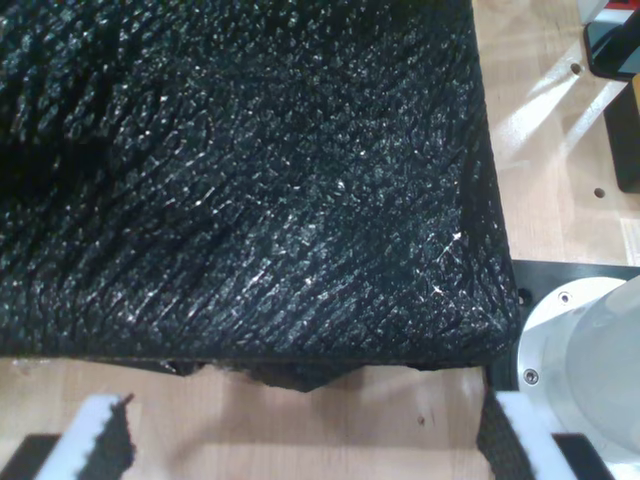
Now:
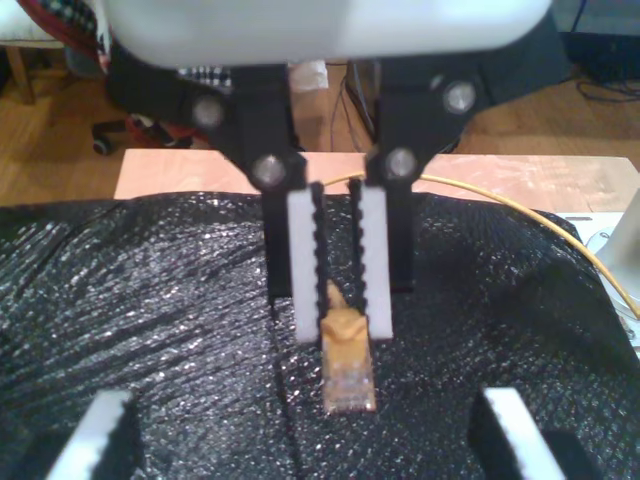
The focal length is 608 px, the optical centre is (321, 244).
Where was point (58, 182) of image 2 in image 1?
out of view
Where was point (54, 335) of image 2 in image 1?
out of view
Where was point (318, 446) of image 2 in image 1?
on the gripper
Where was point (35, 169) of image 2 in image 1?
out of view
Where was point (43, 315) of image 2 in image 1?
out of view
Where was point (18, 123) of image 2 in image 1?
out of view
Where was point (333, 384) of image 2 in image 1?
moved
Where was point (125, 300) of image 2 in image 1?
out of view
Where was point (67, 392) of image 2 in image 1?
out of view
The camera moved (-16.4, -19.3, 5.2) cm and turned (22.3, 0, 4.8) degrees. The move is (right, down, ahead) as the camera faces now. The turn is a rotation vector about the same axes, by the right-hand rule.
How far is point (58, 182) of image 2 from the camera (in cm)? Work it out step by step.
In image 1: out of view, so can't triangulate
Estimated depth ≈ 170.3 cm
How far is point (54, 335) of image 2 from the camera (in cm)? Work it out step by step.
In image 1: out of view, so can't triangulate
Estimated depth ≈ 42.9 cm
